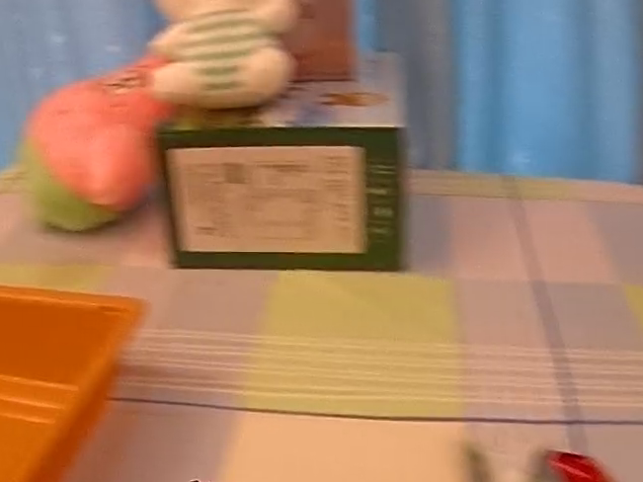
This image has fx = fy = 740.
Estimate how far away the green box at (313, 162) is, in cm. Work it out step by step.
Physical span ≈ 20.0 cm
Edges: (160, 162), (405, 162)
Apparent span = 405 − 160 = 245 px
Depth = focal length × physical span / apparent span = 740 × 20.0 / 245 = 60.4 cm
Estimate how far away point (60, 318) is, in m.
0.51
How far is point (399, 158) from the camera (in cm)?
56.1
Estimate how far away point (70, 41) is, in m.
1.02
